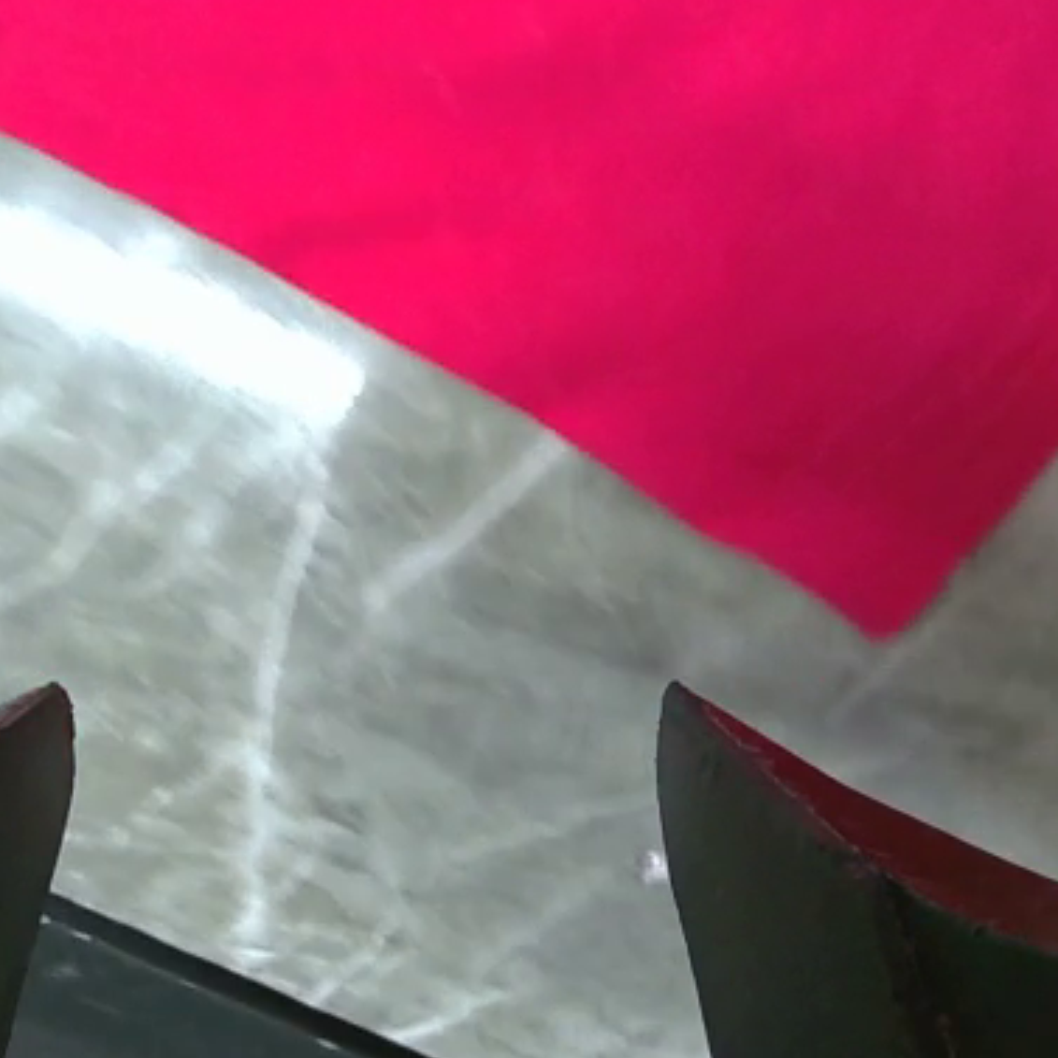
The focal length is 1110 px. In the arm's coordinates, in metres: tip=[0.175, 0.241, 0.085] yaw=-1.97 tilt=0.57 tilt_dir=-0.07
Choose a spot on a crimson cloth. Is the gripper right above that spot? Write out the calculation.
Crimson cloth: at (809, 209)
Going straight down, the gripper lands at: (451, 551)
Gap right in the image ≈ 0.061 m
Gap up in the image ≈ 0.065 m
Image right, in the arm's axes = (cos(yaw), sin(yaw)) = (cos(-1.97), sin(-1.97)) = (-0.389, -0.921)
Image up, in the arm's axes = (-sin(yaw), cos(yaw)) = (0.921, -0.389)
Move = gap right × image right + gap up × image up = 0.061 × (-0.389, -0.921) + 0.065 × (0.921, -0.389) = (0.036, -0.081) m
Goal = tip + move = (0.175, 0.241) + (0.036, -0.081) = (0.211, 0.160) m
Length of the move = √(0.036² + (-0.081)²) = 0.089 m
Lined up (within 0.02 m)? 0.089 ≥ 0.02, so no
